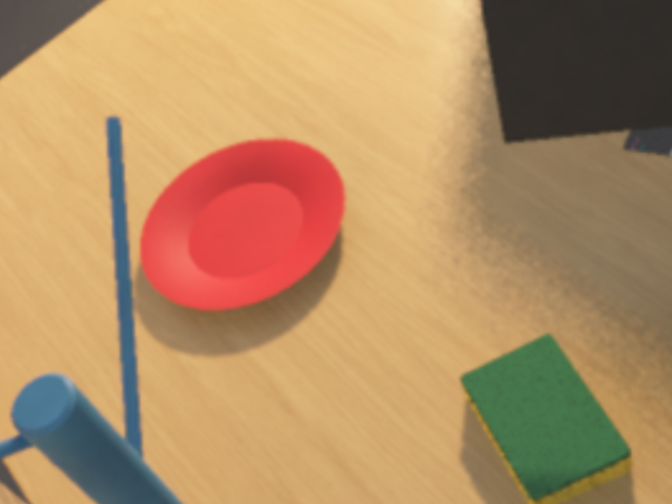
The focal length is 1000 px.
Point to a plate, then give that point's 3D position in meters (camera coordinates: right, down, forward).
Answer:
[243,222], at (-0.079, -0.024, 0.849)

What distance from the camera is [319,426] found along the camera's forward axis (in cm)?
70.9

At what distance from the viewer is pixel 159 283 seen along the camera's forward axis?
0.814m

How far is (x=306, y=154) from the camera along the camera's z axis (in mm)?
862

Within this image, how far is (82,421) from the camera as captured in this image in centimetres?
34.9

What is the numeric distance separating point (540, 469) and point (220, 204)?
381 millimetres

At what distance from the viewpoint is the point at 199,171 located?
0.887m

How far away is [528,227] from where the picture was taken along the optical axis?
772 millimetres

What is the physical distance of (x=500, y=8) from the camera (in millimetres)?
587

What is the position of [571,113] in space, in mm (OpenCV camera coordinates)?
(142, -82, 641)

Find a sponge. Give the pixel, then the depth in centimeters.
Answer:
(546, 423), 63.8 centimeters

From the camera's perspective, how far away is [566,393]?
0.648 m

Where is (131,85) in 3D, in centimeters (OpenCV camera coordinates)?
(-20.7, -16.6, 101.6)
